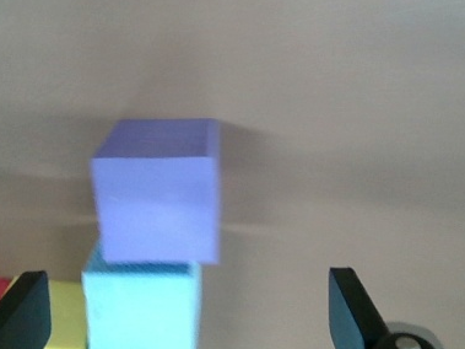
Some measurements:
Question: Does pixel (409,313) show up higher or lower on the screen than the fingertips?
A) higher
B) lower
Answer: B

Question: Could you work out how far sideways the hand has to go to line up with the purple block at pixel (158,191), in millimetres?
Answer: Left by 19 millimetres

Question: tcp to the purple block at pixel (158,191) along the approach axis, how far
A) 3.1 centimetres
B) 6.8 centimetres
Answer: B

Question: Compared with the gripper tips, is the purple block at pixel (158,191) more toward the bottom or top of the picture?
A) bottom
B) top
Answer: B

